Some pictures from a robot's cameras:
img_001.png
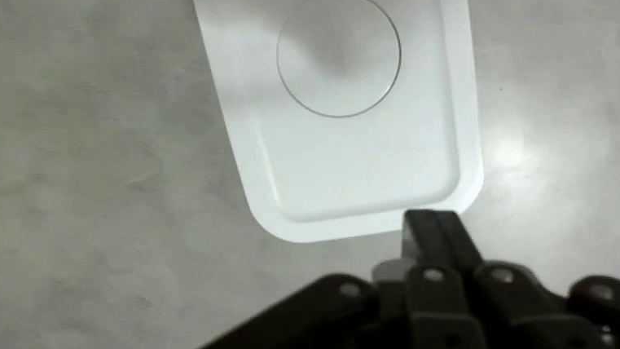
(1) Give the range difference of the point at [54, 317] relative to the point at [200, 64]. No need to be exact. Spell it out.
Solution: Four inches
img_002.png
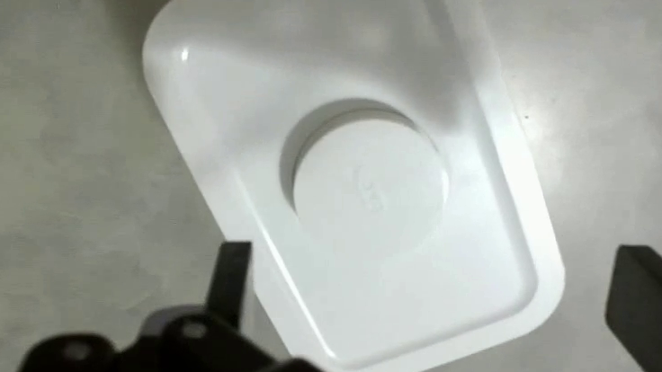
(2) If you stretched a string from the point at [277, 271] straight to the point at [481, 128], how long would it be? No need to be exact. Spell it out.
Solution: Three inches
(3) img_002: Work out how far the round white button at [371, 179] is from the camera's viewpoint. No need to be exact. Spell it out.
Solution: Nine inches
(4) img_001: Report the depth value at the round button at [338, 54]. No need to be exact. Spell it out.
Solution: Ten inches
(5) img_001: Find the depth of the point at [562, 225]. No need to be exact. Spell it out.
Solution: Seventeen inches
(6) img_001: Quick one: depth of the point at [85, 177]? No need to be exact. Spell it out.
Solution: Eighteen inches
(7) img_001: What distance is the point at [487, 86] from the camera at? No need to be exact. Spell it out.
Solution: Sixteen inches
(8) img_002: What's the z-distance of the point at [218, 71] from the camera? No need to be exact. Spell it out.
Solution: Eight inches
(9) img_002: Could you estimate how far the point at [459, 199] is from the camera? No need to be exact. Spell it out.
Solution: Nine inches
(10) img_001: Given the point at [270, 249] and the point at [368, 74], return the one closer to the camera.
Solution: The point at [368, 74]
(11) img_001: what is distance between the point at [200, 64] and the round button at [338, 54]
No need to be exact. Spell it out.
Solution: Eight inches
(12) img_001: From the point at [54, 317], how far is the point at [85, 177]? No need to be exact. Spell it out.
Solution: Five inches
